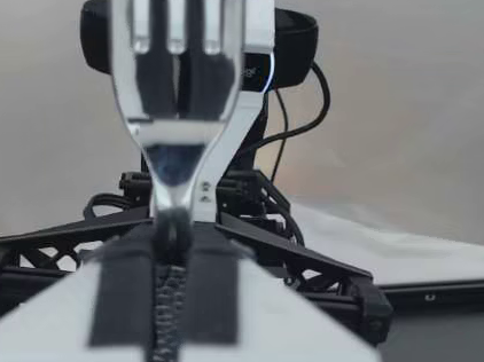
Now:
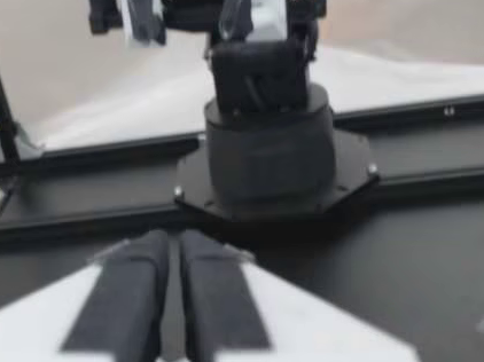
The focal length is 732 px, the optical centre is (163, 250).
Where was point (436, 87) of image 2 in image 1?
[412, 262]
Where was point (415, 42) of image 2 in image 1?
[390, 211]
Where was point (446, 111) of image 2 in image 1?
[427, 298]
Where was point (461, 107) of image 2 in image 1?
[443, 293]
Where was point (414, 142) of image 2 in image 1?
[394, 332]
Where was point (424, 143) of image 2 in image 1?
[405, 335]
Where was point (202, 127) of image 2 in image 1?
hidden
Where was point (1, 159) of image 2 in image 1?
out of view
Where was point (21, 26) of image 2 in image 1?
out of view
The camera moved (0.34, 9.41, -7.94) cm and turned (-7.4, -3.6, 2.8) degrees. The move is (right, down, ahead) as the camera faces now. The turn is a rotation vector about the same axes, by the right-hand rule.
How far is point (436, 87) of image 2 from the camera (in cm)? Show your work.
Same point in image 1: (412, 262)
Lens distortion: small
Without the rotation = (412, 262) rotated by (7.4, 3.6, -2.8) degrees = (465, 152)
Parallax in y = 152 - 87 = 65 px
Pixels from centre = 152 - 250 = -98 px
Depth = (focal length * move down - pixels from centre * move ahead) / parallax = (732 * 9.41 - (-98) * (-7.94)) / 65 = (6888.12 - 778.12) / 65 = 6110 / 65 = 94.0 cm
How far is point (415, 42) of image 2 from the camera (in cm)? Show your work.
Same point in image 1: (390, 211)
Lens distortion: small
Without the rotation = (390, 211) rotated by (7.4, 3.6, -2.8) degrees = (441, 100)
Parallax in y = 100 - 42 = 58 px
Pixels from centre = 100 - 250 = -150 px
Depth = (focal length * move down - pixels from centre * move ahead) / parallax = (732 * 9.41 - (-150) * (-7.94)) / 58 = (6888.12 - 1191) / 58 = 5697.12 / 58 = 98.2 cm
